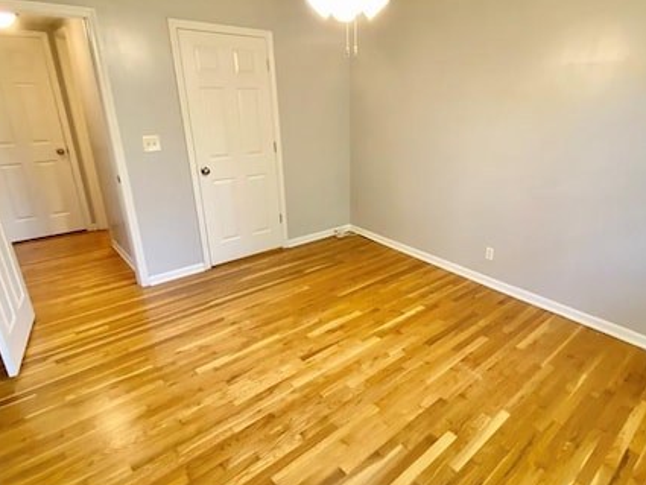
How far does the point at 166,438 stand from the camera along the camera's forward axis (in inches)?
84.5

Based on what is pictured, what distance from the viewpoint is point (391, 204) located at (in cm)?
421

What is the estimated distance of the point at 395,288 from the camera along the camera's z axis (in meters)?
3.47

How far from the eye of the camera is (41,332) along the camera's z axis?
3.12 m

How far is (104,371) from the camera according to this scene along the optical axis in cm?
267

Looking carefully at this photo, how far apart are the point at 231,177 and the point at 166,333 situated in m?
1.54

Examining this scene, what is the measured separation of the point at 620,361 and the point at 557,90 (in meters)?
1.85

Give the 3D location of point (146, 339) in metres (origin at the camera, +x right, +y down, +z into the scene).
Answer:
(-1.13, 0.64, 2.96)

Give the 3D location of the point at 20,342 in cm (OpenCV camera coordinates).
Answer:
(-178, 60, 281)

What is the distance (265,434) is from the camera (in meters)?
2.12

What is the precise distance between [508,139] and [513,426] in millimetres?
2041

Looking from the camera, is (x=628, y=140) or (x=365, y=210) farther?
(x=365, y=210)

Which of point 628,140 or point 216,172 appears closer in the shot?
point 628,140

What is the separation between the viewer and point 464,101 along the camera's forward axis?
3.18m

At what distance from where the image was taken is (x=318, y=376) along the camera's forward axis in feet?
8.13

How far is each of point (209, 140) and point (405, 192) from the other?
6.05 feet

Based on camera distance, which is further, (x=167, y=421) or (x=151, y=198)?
(x=151, y=198)

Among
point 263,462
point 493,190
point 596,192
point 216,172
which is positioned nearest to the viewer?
point 263,462

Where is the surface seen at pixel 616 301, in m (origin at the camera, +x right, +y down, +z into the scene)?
(2.06, 0.42, 2.59)

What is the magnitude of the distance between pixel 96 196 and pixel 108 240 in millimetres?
677

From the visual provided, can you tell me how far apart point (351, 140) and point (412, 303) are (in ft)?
6.73

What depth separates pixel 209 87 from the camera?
357 centimetres

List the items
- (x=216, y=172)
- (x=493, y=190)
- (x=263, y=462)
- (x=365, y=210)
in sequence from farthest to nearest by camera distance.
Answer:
(x=365, y=210), (x=216, y=172), (x=493, y=190), (x=263, y=462)
